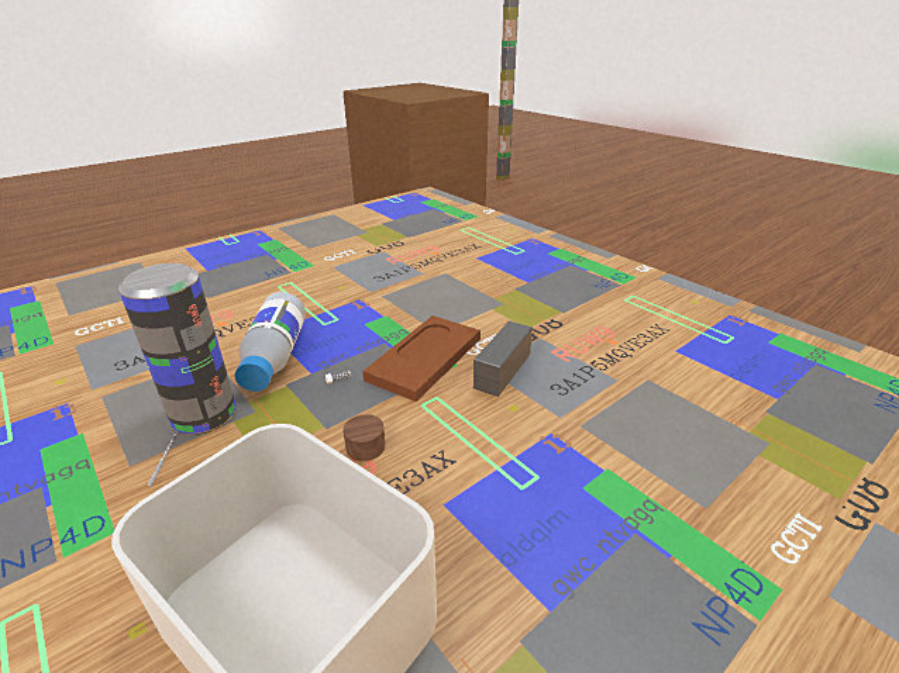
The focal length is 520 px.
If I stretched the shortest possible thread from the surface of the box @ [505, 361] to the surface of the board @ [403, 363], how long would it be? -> Approximately 3 cm.
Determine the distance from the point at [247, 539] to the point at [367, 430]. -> Approximately 11 cm.
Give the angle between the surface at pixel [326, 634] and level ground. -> Approximately 0 deg.
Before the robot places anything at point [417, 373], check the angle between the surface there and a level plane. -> Approximately 0 deg.
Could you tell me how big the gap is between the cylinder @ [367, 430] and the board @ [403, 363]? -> Approximately 5 cm.
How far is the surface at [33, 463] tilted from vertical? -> Approximately 90 deg.
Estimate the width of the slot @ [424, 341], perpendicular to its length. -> Approximately 3 cm.
